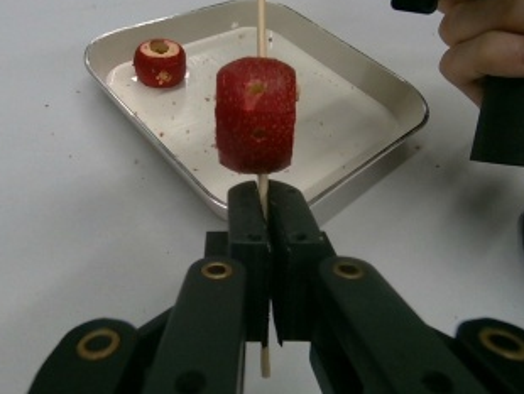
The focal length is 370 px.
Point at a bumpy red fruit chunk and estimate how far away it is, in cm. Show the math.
Location: (256, 92)
Edges: (256, 58), (256, 173)
Apparent size = 173 - 58 = 115 px
True size: about 2.5 cm
Depth = focal length * true size / apparent size = 370 * 2.5 / 115 = 8.0 cm
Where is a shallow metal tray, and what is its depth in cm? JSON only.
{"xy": [360, 107], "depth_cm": 22.0}
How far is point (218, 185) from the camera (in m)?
0.168
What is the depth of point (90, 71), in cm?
18.3
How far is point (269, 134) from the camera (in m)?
0.078
